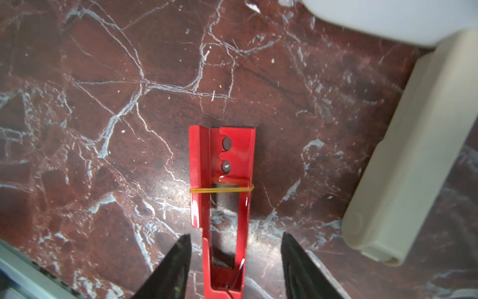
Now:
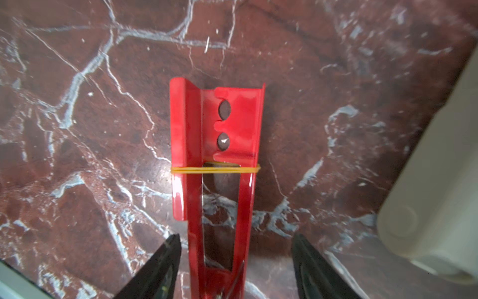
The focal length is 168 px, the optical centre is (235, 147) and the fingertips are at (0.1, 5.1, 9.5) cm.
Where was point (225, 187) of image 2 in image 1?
[228, 202]
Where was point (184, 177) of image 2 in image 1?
[199, 195]
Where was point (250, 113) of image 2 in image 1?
[246, 147]
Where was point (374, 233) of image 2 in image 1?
[340, 234]
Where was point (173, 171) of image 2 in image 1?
[191, 191]
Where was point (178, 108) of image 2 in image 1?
[194, 146]
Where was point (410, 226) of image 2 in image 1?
[359, 226]
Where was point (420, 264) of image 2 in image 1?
[367, 254]
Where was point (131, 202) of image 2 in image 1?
[154, 215]
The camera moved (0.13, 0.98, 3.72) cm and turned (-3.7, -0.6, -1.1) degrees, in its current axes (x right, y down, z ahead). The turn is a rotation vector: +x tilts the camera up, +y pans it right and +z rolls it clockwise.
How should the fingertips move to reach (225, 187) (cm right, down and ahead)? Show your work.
Same point in image 1: (228, 202)
Lens distortion: small
Corrected for the turn = (228, 202) rotated by (3.7, 0.6, 1.1) degrees = (229, 190)
Disparity in x = 229 − 225 = 4 px, too small to triangulate
Depth ≈ 11.3 cm
Right of the camera ≈ -0.6 cm
Down from the camera ≈ 2.5 cm
Offset = (right, down, depth) − fingertips = (-0.6, 2.5, 11.3) − (0.1, 5.1, 9.5) = (-0.7, -2.6, 1.8) cm
Between the fingers? no
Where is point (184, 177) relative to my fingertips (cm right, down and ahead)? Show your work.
Same point in image 1: (199, 195)
Lens distortion: small
Corrected for the turn = (199, 195) rotated by (3.7, 0.6, 1.1) degrees = (201, 183)
Disparity in x = 201 − 184 = 17 px
Pixels from centre = 201 − 235 = -34 px
Depth = (focal length × move right − pixels from centre × move ahead) / disparity = (168 × 0.13 − (-34) × 3.72) / 17 = (21.84 − (-126.48)) / 17 = 148.32 / 17 = 8.7 cm
Right of the camera ≈ -2.6 cm
Down from the camera ≈ 1.4 cm
Offset = (right, down, depth) − fingertips = (-2.6, 1.4, 8.7) − (0.1, 5.1, 9.5) = (-2.7, -3.7, -0.8) cm
Between the fingers? no
